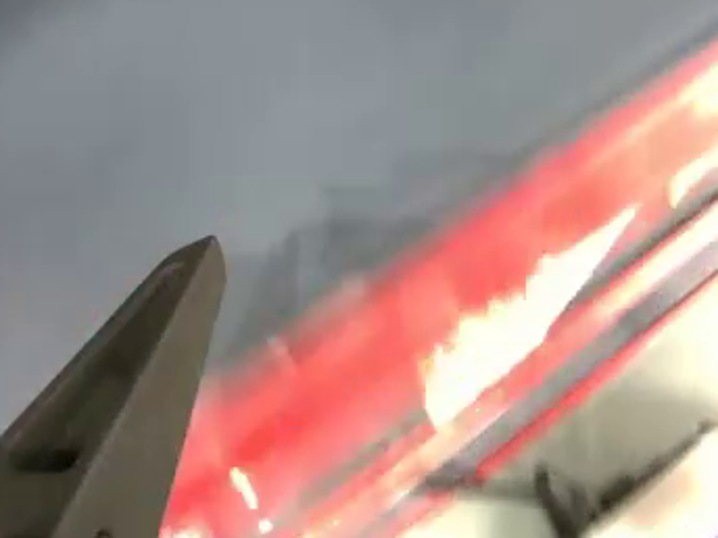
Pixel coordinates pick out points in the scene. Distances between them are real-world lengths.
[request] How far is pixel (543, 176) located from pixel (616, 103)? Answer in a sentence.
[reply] The segment joining pixel (543, 176) and pixel (616, 103) has a length of 3.3 centimeters.
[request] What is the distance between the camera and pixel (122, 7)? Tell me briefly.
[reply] Pixel (122, 7) is at a depth of 23.7 centimeters.
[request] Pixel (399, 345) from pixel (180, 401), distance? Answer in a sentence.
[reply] Measured point to point, pixel (399, 345) and pixel (180, 401) are 9.8 centimeters apart.
